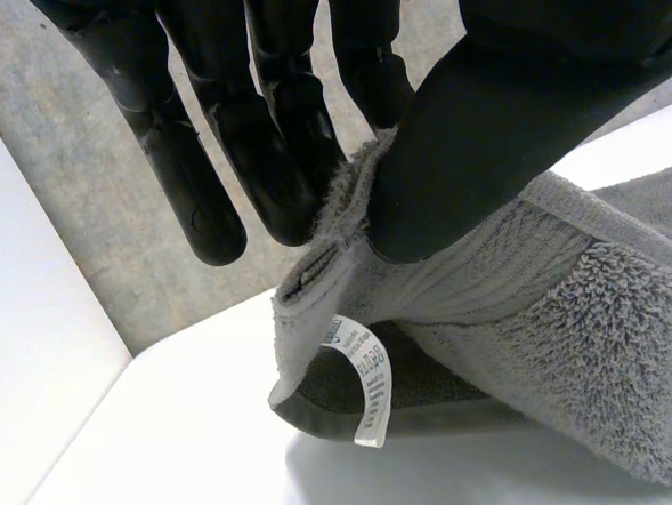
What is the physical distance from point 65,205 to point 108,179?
0.230 feet

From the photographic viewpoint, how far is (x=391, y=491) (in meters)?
0.27

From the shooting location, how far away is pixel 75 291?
62.1cm

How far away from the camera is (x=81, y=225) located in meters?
0.65

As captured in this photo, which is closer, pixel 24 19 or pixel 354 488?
pixel 354 488

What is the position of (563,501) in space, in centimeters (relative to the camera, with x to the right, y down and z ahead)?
(11.7, 12.8, 22.6)

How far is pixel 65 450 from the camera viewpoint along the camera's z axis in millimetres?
462

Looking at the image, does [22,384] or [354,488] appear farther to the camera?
[22,384]

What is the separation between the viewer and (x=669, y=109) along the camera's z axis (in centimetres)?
73.2

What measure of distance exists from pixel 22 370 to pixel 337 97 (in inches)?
20.68

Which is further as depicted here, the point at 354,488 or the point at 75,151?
the point at 75,151

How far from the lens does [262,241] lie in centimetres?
69.8

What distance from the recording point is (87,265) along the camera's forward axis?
66.3 cm

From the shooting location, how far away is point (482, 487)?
0.25m

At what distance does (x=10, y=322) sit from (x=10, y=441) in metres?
0.13

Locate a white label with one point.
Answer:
(366, 389)

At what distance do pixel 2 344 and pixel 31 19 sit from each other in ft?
1.41

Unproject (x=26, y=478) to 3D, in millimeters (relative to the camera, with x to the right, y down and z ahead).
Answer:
(-281, 205, 411)
